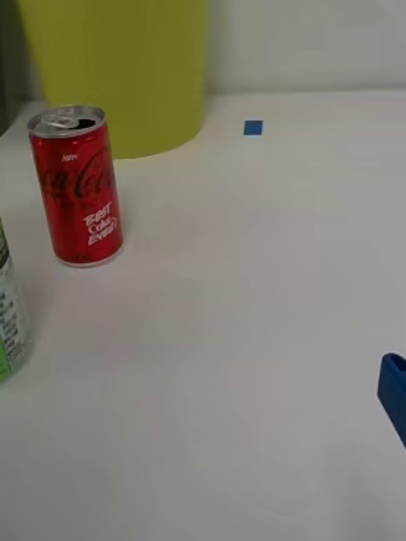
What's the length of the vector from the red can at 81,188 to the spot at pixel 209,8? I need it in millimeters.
Somewhere around 341 mm.
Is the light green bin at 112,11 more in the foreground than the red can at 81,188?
no
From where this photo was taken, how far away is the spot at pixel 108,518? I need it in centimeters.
26.3 cm.
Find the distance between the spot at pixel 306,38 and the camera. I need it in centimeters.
Close to 62.0 cm.
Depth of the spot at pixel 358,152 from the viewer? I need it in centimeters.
Close to 53.1 cm.
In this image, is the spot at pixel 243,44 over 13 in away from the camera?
yes
